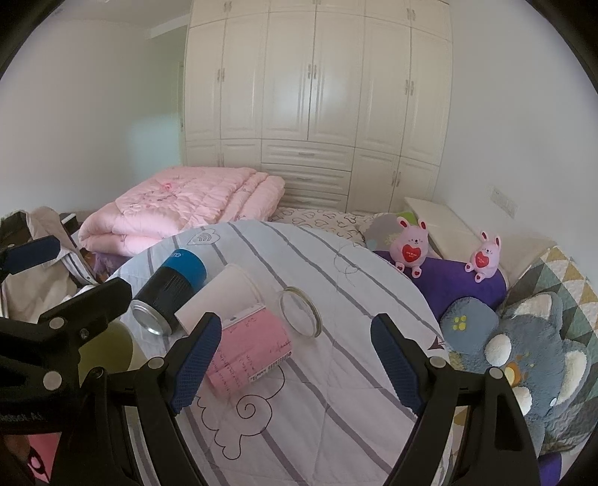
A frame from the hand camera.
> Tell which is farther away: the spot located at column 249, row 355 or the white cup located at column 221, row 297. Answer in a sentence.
Of the spot located at column 249, row 355 and the white cup located at column 221, row 297, the one farther from the camera is the white cup.
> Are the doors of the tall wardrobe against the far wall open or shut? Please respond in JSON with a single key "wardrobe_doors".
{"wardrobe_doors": "shut"}
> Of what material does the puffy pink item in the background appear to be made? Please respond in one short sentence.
It appears to be made of soft, padded fabric.
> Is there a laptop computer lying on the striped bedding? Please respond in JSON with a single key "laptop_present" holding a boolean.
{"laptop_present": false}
